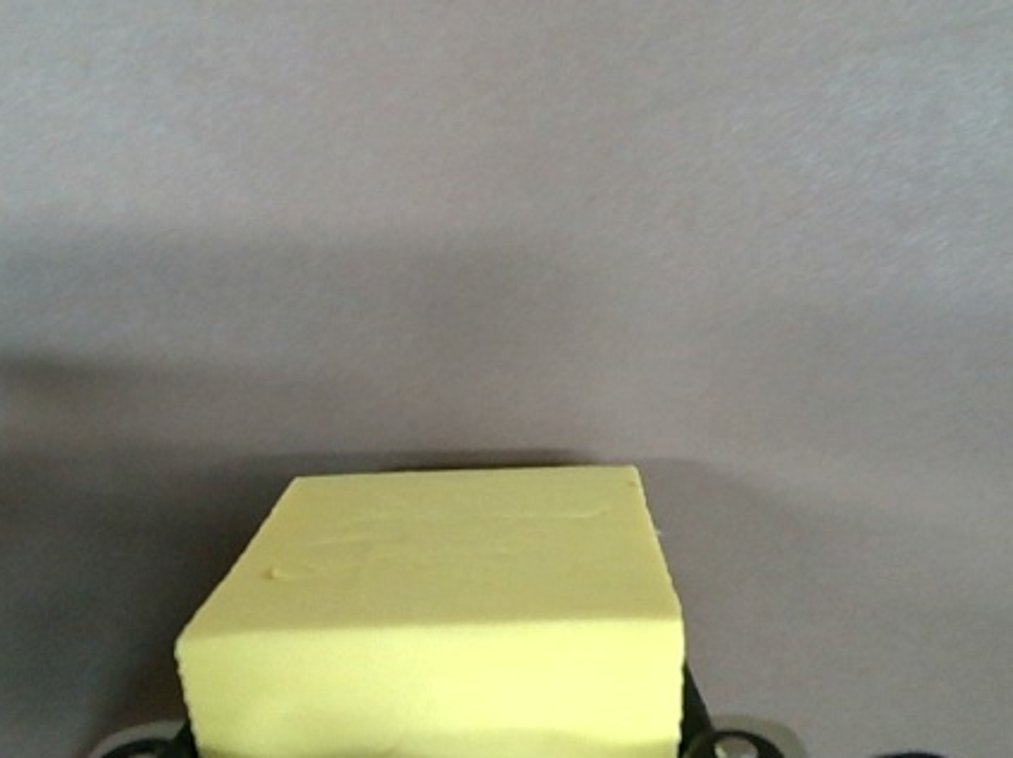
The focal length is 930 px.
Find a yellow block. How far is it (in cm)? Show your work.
Position in the image: (430, 670)
Endpoints: (184, 681), (680, 681)
Size in the image = 680 - 184 = 496 px
True size: about 5.9 cm
Depth = focal length * true size / size in the image = 930 * 5.9 / 496 = 11.1 cm
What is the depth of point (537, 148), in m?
0.18
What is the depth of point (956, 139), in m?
0.18
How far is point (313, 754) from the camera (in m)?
0.11
